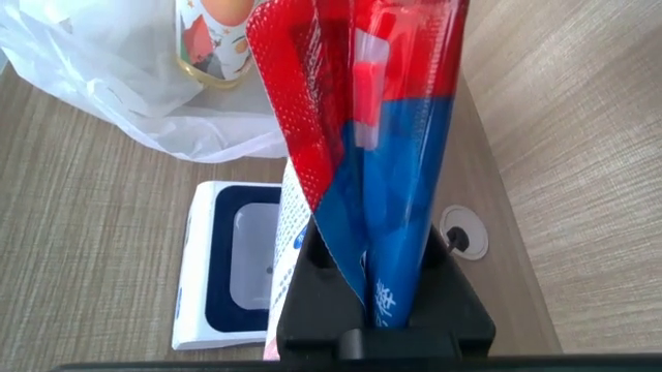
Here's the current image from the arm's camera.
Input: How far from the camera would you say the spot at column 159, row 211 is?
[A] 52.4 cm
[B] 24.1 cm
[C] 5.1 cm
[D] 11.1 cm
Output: B
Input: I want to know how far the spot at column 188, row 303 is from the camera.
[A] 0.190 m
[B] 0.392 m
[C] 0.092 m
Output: A
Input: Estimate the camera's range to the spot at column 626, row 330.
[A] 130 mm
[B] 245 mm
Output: B
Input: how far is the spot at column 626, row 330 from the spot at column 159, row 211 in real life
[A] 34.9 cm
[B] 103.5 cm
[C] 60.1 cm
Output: A
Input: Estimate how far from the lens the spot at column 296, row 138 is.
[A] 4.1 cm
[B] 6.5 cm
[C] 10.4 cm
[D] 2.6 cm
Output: B
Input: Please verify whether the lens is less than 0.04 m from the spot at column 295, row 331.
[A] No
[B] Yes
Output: A
